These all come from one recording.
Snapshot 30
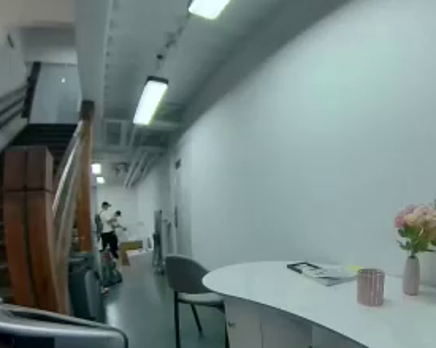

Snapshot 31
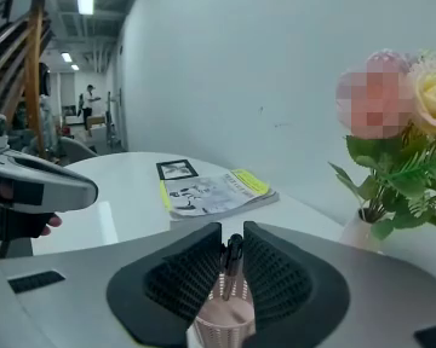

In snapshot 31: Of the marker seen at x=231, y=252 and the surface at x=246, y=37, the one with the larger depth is the surface at x=246, y=37.
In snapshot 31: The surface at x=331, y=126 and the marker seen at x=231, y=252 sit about 0.35 m from each other.
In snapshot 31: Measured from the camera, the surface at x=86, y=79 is 3.20 m away.
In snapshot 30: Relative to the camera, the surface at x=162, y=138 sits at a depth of 4.18 m.
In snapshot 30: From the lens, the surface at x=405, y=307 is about 0.48 m away.
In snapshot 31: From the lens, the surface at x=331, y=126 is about 0.33 m away.
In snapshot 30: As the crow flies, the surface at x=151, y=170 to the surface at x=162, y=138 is 1.00 m.
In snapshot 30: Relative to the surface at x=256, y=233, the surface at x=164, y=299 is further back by 0.88 m.
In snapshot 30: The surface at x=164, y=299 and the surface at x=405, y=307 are 2.67 m apart.
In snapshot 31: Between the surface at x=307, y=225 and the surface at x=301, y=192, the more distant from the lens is the surface at x=301, y=192.
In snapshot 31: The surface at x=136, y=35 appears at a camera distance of 1.43 m.
